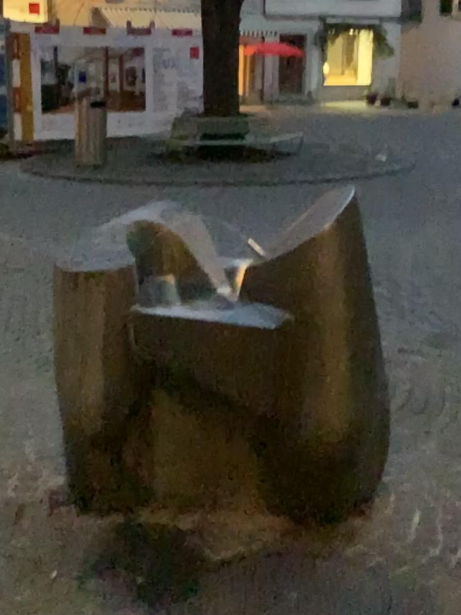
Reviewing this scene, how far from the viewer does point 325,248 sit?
12.1 ft

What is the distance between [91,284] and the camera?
3820mm

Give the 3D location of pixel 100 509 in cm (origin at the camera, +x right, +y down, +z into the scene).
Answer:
(-46, 72, 394)

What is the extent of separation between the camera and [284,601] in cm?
333

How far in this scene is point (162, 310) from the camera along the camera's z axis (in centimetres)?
375

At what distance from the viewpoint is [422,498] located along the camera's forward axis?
423cm

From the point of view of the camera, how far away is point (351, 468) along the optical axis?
147 inches

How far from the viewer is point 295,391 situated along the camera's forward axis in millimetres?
3693

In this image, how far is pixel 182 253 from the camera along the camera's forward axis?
4193 mm

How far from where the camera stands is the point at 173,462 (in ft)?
12.8
